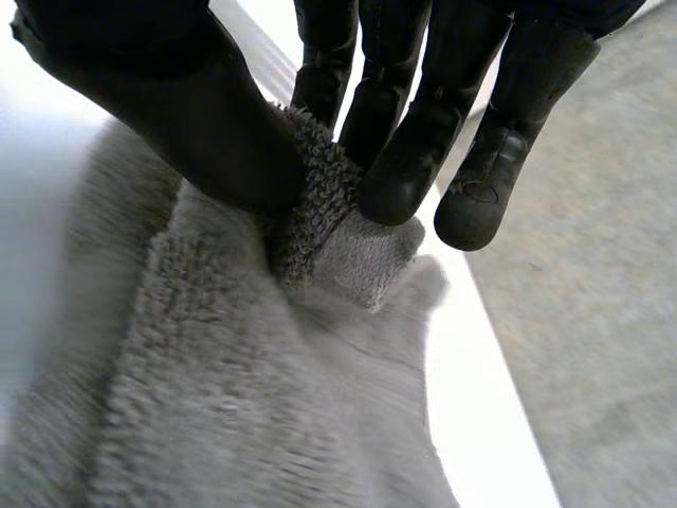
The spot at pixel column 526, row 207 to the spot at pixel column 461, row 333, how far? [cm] I'd say 32.4 centimetres.
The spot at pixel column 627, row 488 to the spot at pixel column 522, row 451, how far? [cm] I'd say 13.9 centimetres.
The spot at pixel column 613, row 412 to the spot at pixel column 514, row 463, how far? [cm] I'd say 18.4 centimetres.
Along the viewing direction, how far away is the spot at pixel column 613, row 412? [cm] Roughly 54.3 centimetres from the viewpoint.
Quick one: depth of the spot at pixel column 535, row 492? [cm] Around 47.5 centimetres.
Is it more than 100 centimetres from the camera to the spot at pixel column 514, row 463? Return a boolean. False
